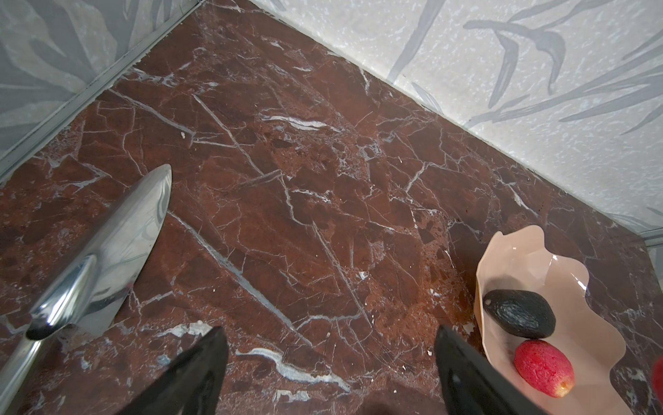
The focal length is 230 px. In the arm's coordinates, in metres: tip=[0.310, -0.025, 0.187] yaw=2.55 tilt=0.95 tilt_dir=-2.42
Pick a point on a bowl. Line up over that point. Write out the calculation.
Bowl: pixel (516, 264)
Where the gripper would land: (270, 330)
Error right in the image ≈ 0.373 m
Error up in the image ≈ 0.085 m
Image right, in the arm's axes = (cos(yaw), sin(yaw)) = (cos(2.55), sin(2.55)) = (-0.830, 0.558)
Image up, in the arm's axes = (-sin(yaw), cos(yaw)) = (-0.558, -0.830)
Move = error right × image right + error up × image up = 0.373 × (-0.830, 0.558) + 0.085 × (-0.558, -0.830) = (-0.357, 0.138) m
Goal = tip + move = (0.310, -0.025) + (-0.357, 0.138) = (-0.047, 0.113) m
Distance to move = √((-0.357)² + 0.138²) = 0.383 m
Already lined up (within 0.02 m)? 0.383 ≥ 0.02, so no
